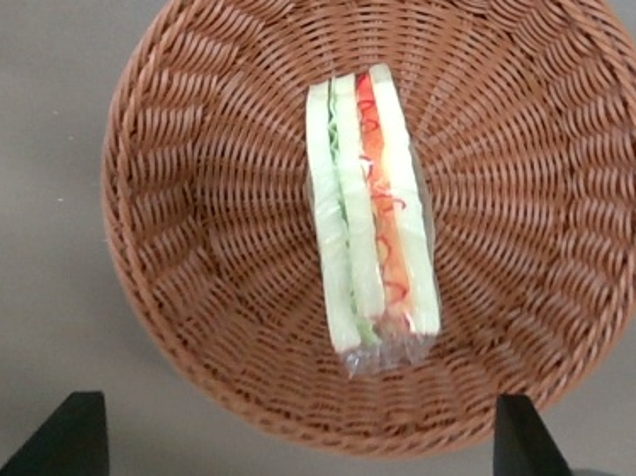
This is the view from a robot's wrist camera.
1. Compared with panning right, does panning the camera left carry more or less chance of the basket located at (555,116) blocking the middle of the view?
Less
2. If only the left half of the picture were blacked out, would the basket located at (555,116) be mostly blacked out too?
No
